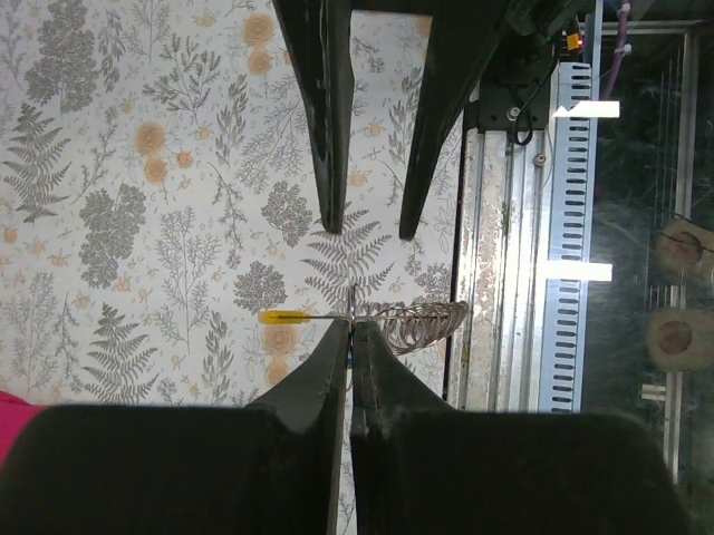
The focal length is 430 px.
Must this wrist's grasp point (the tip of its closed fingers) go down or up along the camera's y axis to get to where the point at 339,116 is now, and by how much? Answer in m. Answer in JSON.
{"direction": "up", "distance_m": 0.062}

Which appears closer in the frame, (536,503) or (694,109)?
(536,503)

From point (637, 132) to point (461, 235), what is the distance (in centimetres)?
20.3

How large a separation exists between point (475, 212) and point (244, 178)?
260 mm

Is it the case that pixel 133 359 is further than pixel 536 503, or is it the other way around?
pixel 133 359

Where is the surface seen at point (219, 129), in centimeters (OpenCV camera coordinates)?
(-16.4, -16.8, 50.5)

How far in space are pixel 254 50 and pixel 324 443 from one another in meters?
0.551

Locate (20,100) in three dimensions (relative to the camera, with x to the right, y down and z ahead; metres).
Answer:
(-0.436, -0.222, 0.552)

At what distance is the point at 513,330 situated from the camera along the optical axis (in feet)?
1.446

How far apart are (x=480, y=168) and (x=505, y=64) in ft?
0.358

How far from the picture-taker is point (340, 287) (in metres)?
0.471

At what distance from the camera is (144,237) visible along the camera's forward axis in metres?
0.512

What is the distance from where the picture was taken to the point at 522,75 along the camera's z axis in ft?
1.449

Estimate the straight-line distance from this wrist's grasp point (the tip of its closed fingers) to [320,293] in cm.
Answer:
32.7

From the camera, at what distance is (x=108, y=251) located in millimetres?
518

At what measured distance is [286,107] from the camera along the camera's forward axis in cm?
49.4

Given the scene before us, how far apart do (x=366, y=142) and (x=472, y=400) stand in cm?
29.7

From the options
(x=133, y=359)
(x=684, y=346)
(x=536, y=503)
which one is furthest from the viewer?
(x=133, y=359)

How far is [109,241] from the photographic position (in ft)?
1.702

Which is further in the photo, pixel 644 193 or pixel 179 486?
pixel 644 193

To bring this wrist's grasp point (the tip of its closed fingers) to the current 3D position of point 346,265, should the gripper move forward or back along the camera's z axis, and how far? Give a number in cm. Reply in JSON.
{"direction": "forward", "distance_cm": 32.3}

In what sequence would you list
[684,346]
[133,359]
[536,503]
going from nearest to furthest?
1. [536,503]
2. [684,346]
3. [133,359]

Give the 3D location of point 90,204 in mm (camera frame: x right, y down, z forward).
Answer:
(-329, -84, 526)

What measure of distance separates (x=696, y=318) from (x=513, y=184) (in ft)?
0.712

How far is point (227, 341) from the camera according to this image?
1.600 feet

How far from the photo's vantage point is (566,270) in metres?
0.436

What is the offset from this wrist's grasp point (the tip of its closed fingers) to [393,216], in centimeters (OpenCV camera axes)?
(4.0, -7.9, 31.8)
